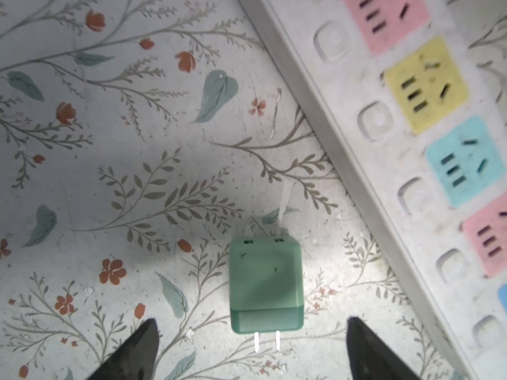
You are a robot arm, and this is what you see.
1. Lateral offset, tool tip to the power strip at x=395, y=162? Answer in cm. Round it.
right: 7 centimeters
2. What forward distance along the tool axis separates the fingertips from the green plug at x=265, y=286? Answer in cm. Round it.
3 centimeters
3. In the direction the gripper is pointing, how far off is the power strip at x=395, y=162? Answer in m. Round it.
0.05 meters
